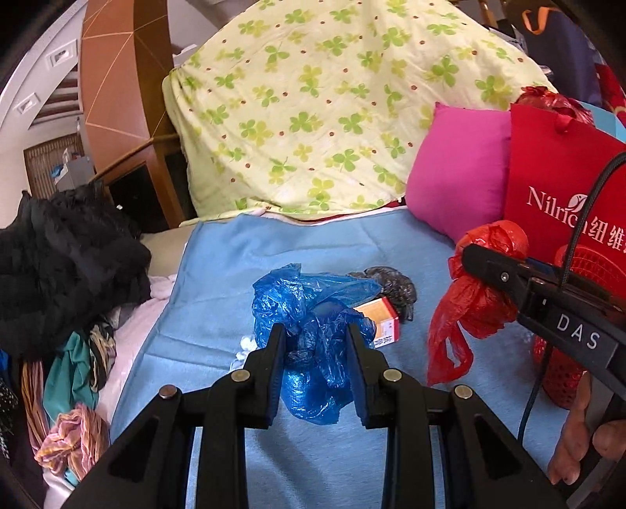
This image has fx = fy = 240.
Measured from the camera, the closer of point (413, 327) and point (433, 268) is point (413, 327).
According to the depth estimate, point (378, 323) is 29.5 cm from the camera.
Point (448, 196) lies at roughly 46.0 cm from the camera.
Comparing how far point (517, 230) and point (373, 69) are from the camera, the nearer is point (517, 230).
